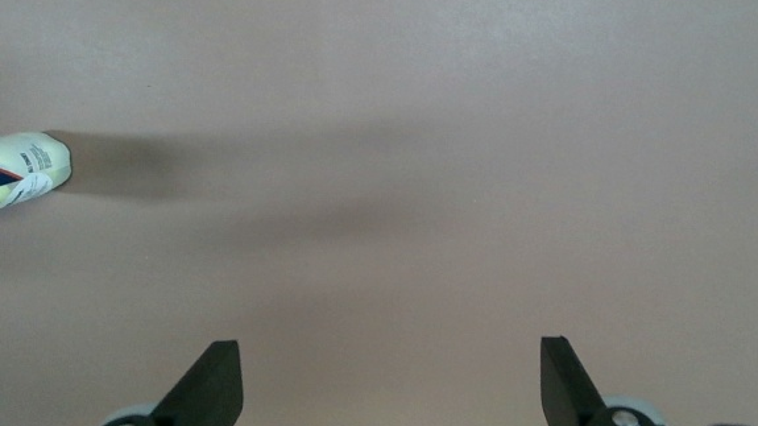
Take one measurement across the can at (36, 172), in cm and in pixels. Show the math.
Physical size ≈ 7.3 cm
Edge pixels: (36, 132), (36, 195)
Size in the image = 195 - 132 = 63 px
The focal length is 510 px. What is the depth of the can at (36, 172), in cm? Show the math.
Distance = focal length * physical size / size in the image = 510 * 7.3 / 63 = 59.1 cm
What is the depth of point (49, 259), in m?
0.633
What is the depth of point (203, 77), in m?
0.585
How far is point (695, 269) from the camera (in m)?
0.627
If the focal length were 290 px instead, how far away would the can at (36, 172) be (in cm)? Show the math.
Distance = focal length * physical size / size in the image = 290 * 7.3 / 63 = 33.6 cm
